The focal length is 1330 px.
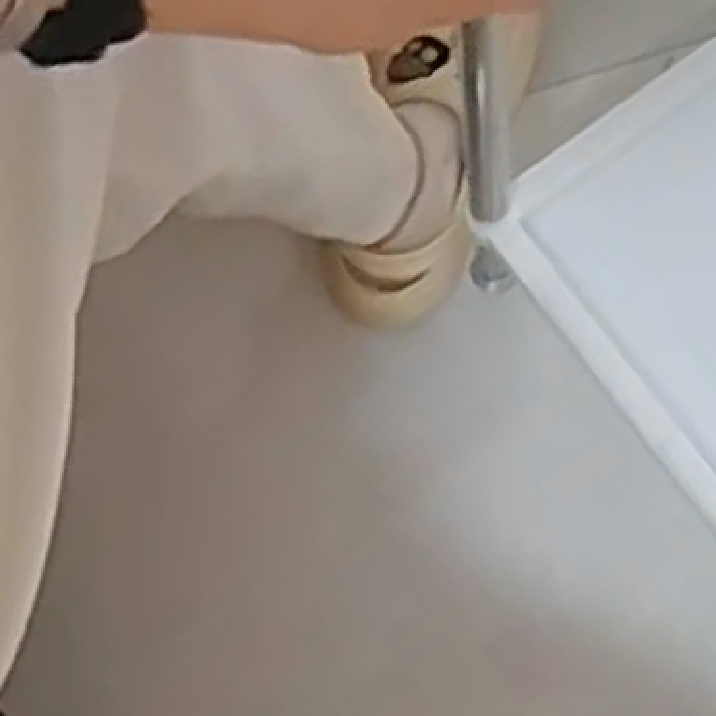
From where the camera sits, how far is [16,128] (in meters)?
0.44

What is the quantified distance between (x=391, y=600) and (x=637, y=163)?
1.177ft

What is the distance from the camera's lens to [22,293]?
0.44 meters

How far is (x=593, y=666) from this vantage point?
89.1cm

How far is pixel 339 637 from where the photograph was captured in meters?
0.92

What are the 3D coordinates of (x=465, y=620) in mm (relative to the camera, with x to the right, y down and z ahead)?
(75, 180, 916)

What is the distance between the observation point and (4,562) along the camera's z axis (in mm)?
458

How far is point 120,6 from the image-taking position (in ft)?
1.16

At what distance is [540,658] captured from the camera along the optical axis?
2.948 ft

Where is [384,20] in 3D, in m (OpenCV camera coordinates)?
(0.009, -0.112, 0.442)

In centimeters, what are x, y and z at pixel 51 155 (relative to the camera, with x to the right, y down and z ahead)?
(-9.8, -6.5, 44.3)

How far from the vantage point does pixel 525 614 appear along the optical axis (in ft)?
2.99

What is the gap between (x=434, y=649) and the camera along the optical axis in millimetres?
914
